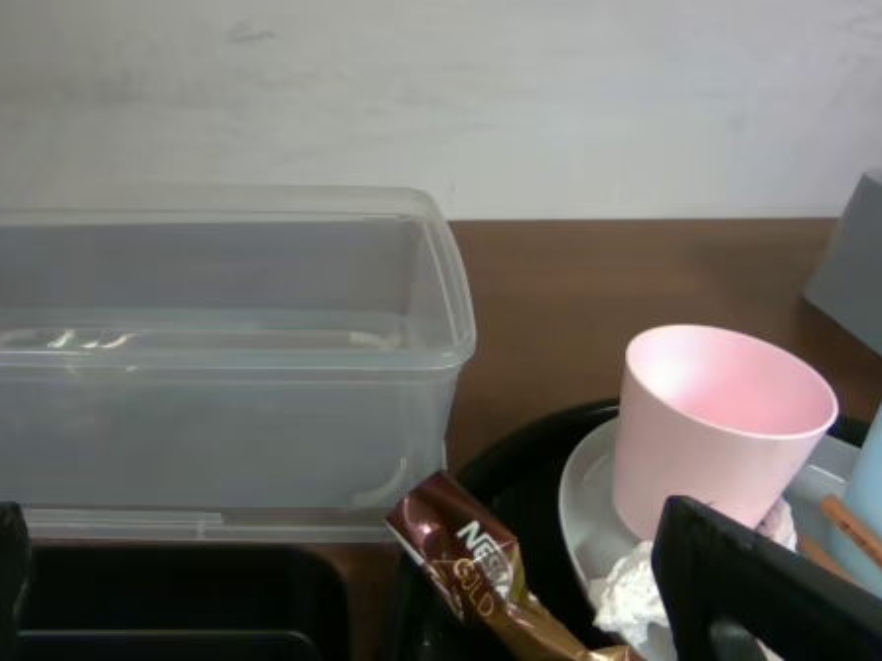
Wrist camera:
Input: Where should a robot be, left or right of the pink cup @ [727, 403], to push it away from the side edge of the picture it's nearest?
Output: right
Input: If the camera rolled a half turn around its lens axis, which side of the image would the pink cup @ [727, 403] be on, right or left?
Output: left
